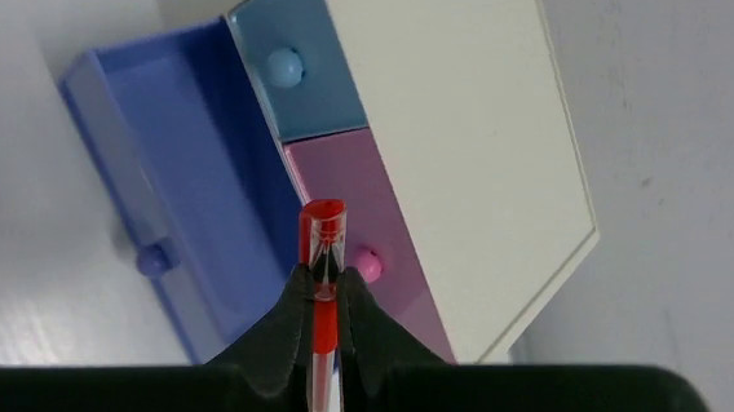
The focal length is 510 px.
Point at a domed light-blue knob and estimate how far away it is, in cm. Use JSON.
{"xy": [284, 69], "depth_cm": 24.7}
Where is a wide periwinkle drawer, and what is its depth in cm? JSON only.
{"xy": [164, 107], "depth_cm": 33.1}
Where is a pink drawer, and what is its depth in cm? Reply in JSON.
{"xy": [336, 165], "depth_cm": 26.4}
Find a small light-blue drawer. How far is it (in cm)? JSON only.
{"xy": [282, 27], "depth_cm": 24.4}
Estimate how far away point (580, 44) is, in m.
0.487
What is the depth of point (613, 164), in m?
0.501
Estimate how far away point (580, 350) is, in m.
0.593
